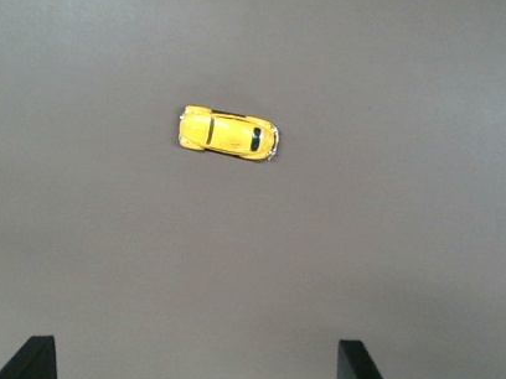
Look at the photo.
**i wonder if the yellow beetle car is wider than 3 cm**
yes

